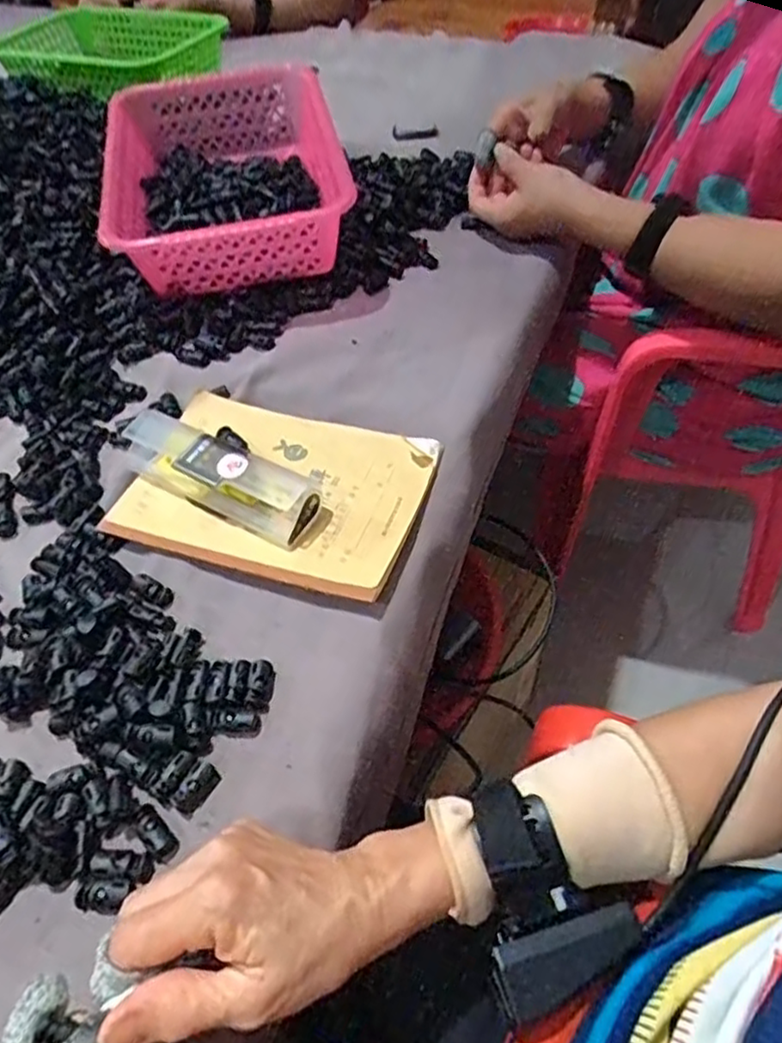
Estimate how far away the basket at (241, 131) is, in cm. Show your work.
Endpoints: (100, 193), (357, 193)
Physical span: about 24.9 cm
Span in pixels = 357 - 100 = 257 px
Focal length: about 680 px
Distance = focal length * physical span / span in pixels = 680 * 24.9 / 257 = 65.9 cm
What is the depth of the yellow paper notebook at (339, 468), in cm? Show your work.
Endpoints: (131, 483), (404, 546)
Physical span: about 20.2 cm
Span in pixels = sqrt((404 - 131)^2 + (546 - 483)^2) = 280 px
Distance = focal length * physical span / span in pixels = 680 * 20.2 / 280 = 49.1 cm
